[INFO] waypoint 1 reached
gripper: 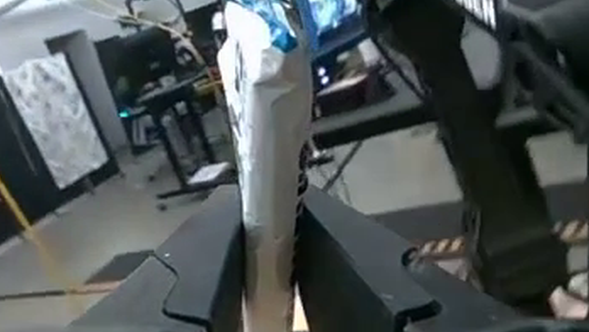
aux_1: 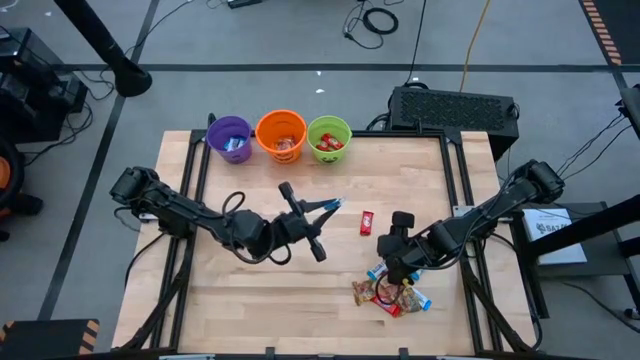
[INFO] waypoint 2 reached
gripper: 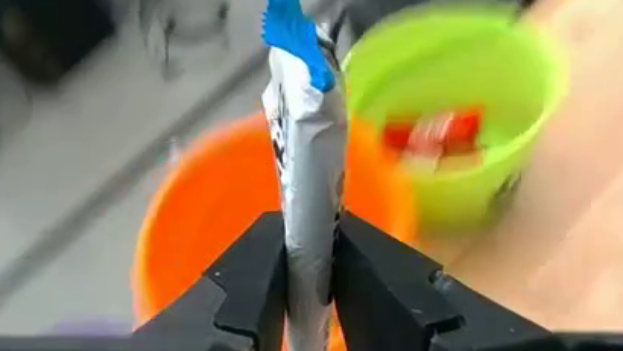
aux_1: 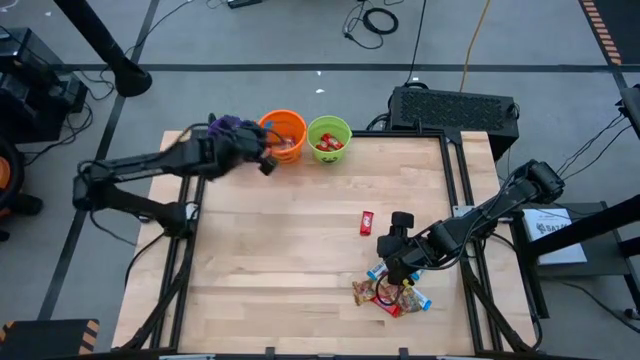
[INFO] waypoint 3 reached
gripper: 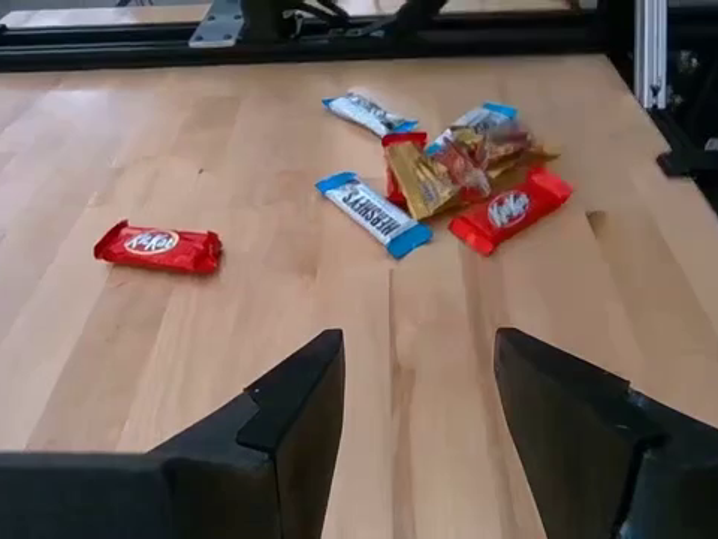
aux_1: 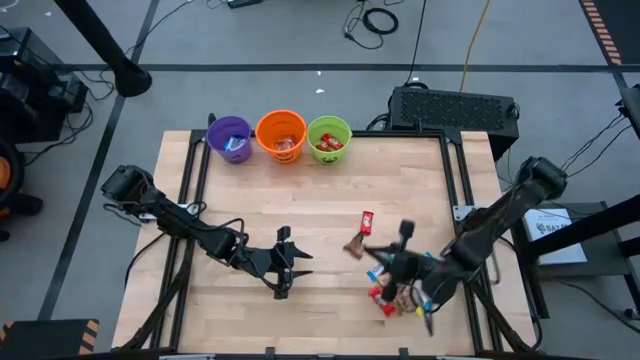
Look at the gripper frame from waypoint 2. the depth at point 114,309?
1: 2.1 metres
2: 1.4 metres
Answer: 2
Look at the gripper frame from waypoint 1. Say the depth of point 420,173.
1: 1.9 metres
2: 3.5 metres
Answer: 2
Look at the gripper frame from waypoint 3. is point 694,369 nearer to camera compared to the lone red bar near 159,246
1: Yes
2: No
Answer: 1
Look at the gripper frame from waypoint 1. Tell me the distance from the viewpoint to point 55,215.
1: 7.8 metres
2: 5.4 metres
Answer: 2
